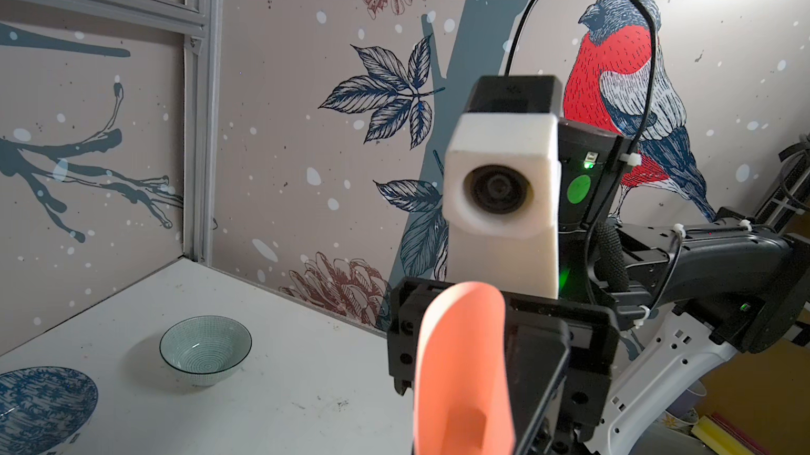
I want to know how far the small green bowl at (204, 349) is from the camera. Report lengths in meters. Approx. 0.541 m
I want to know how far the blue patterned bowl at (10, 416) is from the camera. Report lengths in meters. Approx. 0.389 m
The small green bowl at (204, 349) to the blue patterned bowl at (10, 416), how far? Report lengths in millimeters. Approx. 197 mm
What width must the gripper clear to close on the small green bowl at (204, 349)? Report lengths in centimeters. Approx. 10.3 cm
